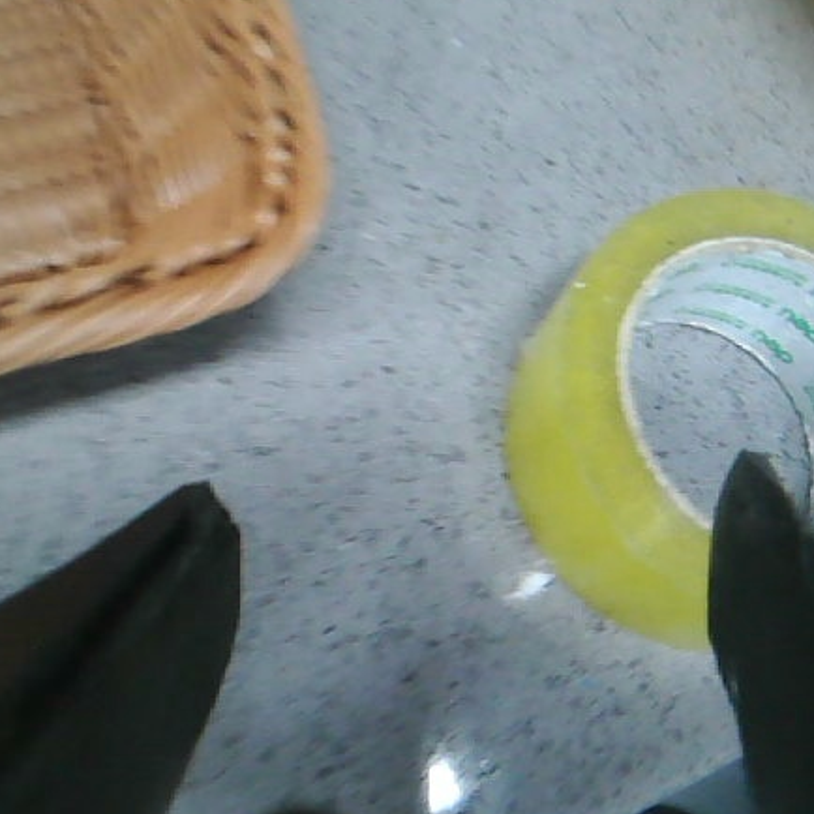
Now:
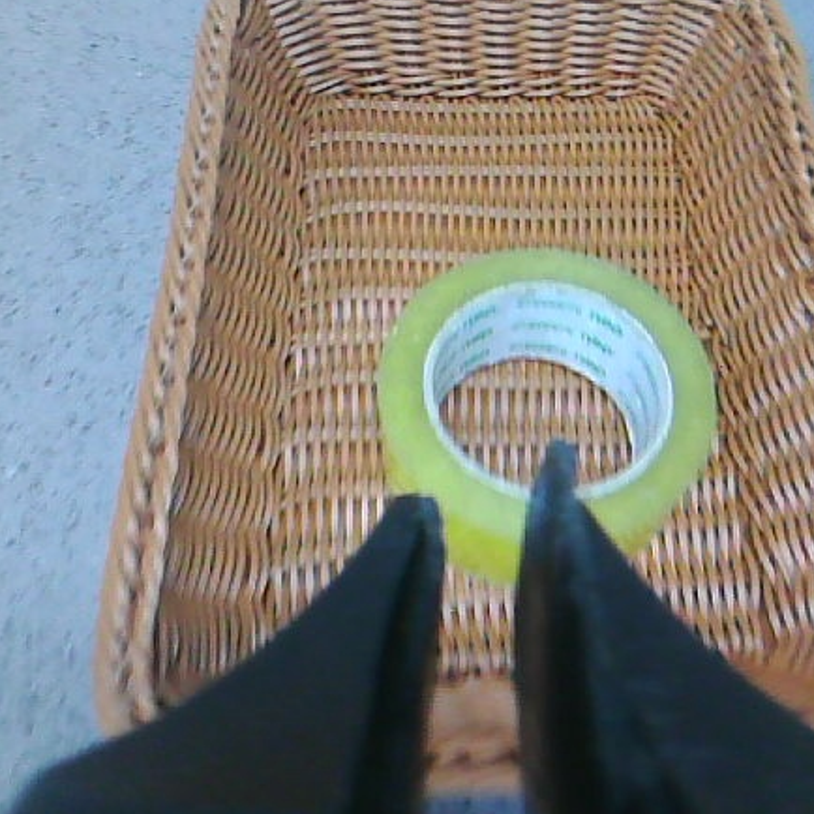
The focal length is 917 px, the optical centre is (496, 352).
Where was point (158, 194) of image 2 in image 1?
out of view
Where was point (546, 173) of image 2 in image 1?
out of view
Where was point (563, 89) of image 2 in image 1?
out of view
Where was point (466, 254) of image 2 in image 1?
out of view
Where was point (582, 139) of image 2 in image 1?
out of view
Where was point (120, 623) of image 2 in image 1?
out of view
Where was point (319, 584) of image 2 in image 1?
out of view
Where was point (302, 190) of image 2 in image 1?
out of view
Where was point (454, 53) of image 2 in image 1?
out of view
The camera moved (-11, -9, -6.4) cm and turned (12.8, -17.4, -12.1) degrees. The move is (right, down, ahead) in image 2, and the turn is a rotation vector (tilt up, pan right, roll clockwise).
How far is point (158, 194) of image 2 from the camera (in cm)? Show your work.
In image 1: out of view, so can't triangulate
Depth by eye ≈ 41.0 cm
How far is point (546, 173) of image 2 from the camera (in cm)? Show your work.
In image 1: out of view, so can't triangulate
Depth by eye ≈ 42.1 cm
